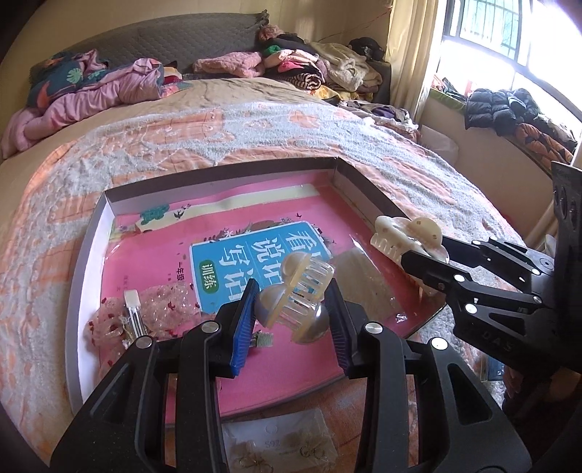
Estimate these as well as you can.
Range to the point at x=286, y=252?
19.9 centimetres
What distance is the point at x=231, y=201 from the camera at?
24.5 centimetres
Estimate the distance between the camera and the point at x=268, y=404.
8.4 centimetres
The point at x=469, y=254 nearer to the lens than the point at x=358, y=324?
No
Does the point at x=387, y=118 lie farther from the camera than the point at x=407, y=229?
Yes
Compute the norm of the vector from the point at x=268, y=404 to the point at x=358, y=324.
6.0 centimetres
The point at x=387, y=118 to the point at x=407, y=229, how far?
130.8 centimetres
